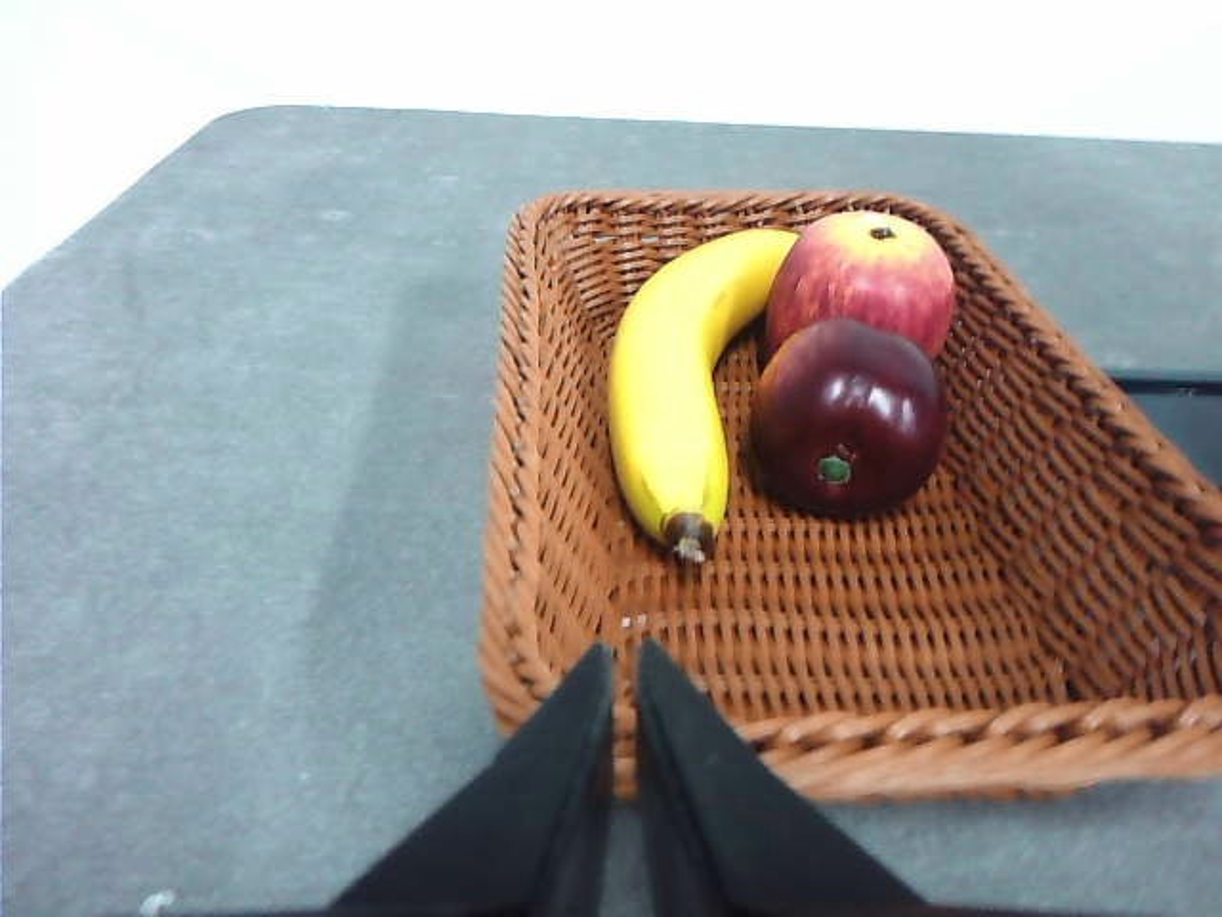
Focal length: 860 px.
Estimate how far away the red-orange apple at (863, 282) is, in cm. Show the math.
Real size ≈ 6.5 cm
Edges: (776, 277), (953, 288)
Size in the image = √((953 − 776)² + (288 − 277)²) = 177 px
Depth = focal length × real size ÷ size in the image = 860 × 6.5 ÷ 177 = 31.6 cm
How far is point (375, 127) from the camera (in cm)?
63.9
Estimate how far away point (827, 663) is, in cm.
25.0
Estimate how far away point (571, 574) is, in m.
0.236
